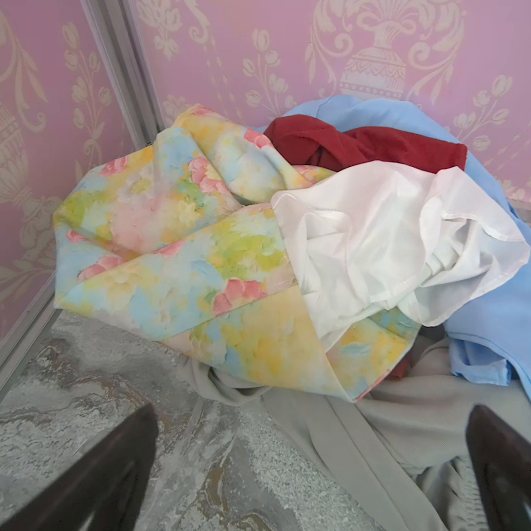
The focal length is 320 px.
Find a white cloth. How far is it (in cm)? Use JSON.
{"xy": [396, 235], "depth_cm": 27.2}
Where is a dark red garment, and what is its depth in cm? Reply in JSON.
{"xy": [307, 140], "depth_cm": 33.2}
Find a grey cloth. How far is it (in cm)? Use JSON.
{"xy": [389, 444], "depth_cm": 23.6}
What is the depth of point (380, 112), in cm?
38.7
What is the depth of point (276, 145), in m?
0.351
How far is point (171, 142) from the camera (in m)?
0.319
